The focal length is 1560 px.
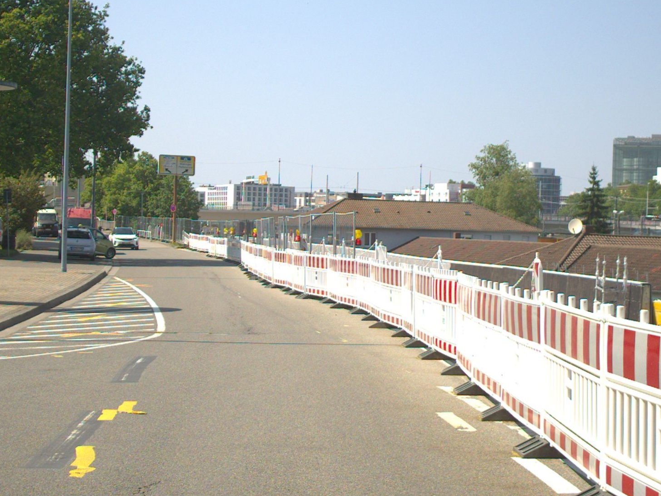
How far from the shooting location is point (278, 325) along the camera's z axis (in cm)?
2602

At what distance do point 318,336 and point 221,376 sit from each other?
666 cm

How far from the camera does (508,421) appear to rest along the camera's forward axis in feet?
41.0

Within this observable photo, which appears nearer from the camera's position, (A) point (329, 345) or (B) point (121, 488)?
(B) point (121, 488)

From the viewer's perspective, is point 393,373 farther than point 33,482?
Yes

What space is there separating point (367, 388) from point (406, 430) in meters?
3.50

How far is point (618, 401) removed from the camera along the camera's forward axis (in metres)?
8.24

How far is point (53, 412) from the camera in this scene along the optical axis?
42.4ft

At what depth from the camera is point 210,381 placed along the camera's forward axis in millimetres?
16028

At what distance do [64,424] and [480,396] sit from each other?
14.1ft

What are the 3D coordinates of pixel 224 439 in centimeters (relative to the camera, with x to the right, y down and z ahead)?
(-78, 139, 1143)

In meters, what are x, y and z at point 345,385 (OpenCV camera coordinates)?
(0.15, 1.37, 15.68)

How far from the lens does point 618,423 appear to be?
8.20 meters

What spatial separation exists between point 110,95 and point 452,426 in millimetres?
59393

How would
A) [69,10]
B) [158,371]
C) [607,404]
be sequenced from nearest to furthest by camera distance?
1. [607,404]
2. [158,371]
3. [69,10]

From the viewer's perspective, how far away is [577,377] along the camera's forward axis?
9.57 meters

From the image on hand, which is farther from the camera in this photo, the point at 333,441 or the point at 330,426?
the point at 330,426

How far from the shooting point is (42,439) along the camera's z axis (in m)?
11.4

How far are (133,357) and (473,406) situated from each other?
6.43 meters

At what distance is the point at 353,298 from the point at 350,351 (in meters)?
11.4

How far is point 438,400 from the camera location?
569 inches

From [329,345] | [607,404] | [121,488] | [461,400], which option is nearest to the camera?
[607,404]

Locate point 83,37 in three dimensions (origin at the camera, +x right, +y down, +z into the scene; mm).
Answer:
(-10731, -9119, 67794)
